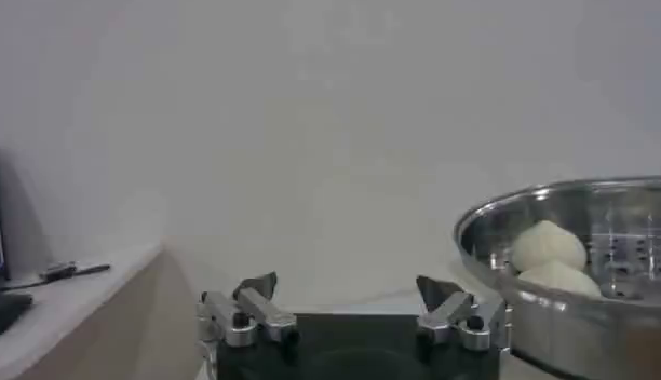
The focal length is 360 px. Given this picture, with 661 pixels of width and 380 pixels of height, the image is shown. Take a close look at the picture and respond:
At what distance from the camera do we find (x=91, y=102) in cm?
62.6

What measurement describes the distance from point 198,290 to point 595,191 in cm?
68.5

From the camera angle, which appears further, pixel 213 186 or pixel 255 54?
pixel 213 186

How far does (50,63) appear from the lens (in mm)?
612

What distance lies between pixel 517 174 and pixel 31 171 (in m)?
0.89

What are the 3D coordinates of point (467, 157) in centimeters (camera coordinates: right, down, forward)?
(24.9, -6.0, 64.8)

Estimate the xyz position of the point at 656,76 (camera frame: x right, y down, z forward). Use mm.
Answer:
(550, -192, 601)

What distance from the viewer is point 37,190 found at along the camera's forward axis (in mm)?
656

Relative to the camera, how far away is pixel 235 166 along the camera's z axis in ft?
2.15

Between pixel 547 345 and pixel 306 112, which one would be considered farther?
pixel 306 112

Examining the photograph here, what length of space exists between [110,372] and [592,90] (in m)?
1.09

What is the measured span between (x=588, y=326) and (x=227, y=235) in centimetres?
58.1

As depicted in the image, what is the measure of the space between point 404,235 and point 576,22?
1.521ft

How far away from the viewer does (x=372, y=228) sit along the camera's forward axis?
68.1 cm

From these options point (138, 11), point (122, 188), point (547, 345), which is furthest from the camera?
point (122, 188)

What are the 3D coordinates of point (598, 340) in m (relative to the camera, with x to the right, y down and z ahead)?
(0.179, 0.100, 0.235)

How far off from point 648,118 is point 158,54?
85.7 cm

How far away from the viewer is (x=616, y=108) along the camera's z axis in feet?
2.02

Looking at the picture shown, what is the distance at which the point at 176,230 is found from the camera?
26.79 inches

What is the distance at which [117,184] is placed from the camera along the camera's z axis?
0.66 metres

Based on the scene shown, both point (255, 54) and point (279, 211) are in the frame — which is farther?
point (279, 211)

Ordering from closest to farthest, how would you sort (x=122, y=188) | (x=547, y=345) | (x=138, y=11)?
(x=547, y=345)
(x=138, y=11)
(x=122, y=188)

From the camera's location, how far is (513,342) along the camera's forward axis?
0.29 meters
